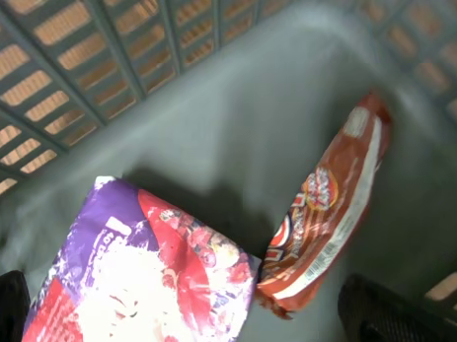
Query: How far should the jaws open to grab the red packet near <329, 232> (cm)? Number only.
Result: 4.5
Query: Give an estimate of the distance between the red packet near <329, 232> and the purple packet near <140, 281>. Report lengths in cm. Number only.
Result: 13.1
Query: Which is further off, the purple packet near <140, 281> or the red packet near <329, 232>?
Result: red packet
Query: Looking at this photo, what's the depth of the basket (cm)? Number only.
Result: 20.1
